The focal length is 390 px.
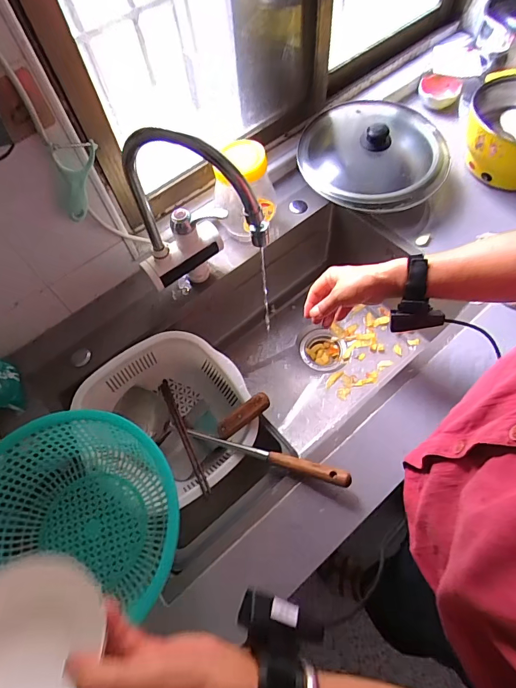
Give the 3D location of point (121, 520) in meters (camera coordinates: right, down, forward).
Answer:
(-0.192, 0.249, 0.555)

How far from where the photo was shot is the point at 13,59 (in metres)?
0.434

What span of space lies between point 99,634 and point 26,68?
584 mm

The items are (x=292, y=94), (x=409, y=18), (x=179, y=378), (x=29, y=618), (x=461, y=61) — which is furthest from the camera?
(x=409, y=18)

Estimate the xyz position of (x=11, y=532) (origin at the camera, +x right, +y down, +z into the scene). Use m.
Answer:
(-0.329, 0.253, 0.528)

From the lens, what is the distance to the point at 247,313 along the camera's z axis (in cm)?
82.6

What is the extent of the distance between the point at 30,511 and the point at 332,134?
866 millimetres

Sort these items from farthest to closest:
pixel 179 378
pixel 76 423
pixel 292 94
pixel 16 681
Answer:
pixel 292 94 → pixel 179 378 → pixel 76 423 → pixel 16 681

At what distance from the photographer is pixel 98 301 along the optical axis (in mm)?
751

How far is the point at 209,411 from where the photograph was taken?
70.8 centimetres

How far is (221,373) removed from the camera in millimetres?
694

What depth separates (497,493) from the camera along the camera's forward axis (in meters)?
0.276

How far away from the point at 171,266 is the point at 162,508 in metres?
0.382

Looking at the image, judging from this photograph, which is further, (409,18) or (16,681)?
(409,18)

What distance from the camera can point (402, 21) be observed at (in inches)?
42.63

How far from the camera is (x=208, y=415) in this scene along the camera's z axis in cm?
70.2

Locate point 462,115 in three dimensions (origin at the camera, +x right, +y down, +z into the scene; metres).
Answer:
(0.497, -0.556, 0.958)

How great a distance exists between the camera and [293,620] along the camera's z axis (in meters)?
0.334

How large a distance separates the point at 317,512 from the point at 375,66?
38.71 inches

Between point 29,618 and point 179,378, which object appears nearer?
point 29,618

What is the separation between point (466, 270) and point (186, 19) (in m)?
0.631

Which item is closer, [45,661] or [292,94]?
[45,661]

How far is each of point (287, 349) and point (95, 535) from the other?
50.9 cm
